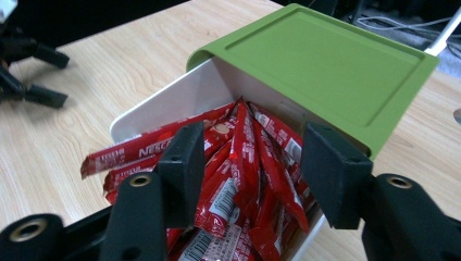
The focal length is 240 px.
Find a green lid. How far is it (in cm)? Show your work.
Position in the image: (348, 73)
Endpoints: (240, 29), (406, 108)
Apparent size = √((406 - 240)² + (108 - 29)²) = 184 px
Physical size ≈ 13.6 cm
Depth = focal length × physical size / apparent size = 240 × 13.6 / 184 = 17.7 cm
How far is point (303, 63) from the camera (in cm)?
17.7
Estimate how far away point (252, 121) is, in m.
0.222
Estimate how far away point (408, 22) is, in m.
1.678
